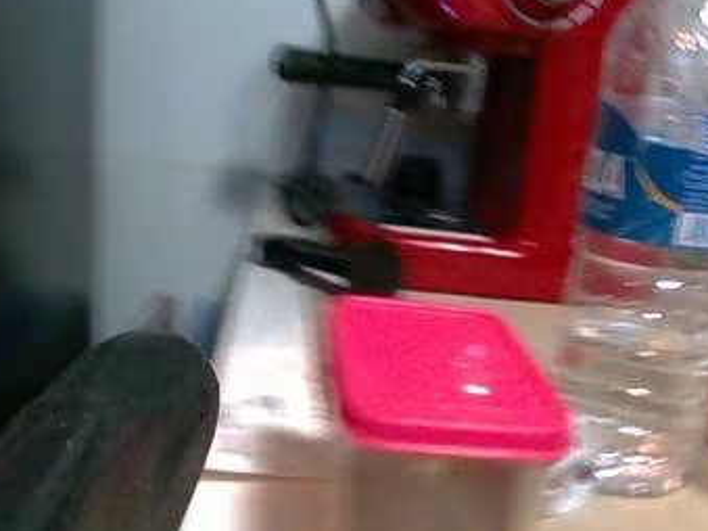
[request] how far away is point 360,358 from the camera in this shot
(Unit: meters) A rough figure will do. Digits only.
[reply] 0.23
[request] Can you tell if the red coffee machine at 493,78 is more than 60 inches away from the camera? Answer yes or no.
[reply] no
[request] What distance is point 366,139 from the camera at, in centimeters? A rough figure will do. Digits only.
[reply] 74
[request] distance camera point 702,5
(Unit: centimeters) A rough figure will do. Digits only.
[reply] 27
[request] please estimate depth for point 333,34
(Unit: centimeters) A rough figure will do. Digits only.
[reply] 73
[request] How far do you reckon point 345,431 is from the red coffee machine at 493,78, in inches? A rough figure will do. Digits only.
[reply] 19
